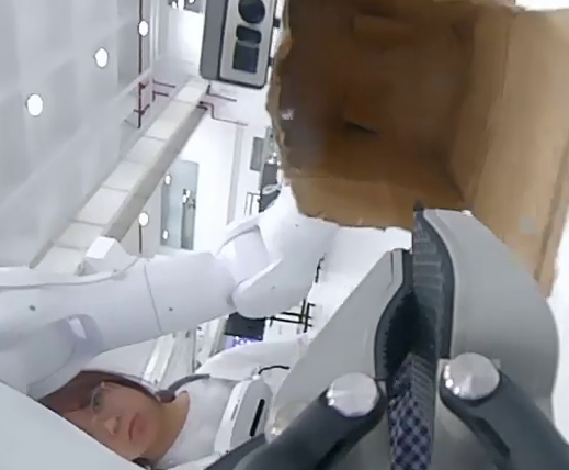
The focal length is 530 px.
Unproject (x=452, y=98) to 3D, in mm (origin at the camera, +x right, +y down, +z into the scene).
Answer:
(70, -60, 217)

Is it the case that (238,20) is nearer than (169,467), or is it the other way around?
(238,20)

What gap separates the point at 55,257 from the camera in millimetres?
5935

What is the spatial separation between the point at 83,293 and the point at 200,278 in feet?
0.382

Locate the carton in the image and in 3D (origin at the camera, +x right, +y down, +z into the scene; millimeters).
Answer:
[377, 97], at (38, -60, 226)

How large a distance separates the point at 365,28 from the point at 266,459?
179 mm

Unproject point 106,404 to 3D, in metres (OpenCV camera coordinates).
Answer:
(-0.297, 0.286, 0.977)

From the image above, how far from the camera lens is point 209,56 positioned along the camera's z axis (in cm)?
34.3

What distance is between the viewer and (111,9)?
6339mm

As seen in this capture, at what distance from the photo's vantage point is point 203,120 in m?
6.498

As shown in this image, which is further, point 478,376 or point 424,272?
point 424,272

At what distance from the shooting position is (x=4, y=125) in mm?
5345

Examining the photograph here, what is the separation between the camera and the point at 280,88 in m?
0.211

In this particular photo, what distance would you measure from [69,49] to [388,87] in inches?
249.36

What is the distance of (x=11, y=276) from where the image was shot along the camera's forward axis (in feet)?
2.024

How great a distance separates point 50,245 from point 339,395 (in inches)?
252.61

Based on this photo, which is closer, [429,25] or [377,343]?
[377,343]

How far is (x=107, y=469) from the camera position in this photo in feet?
1.607
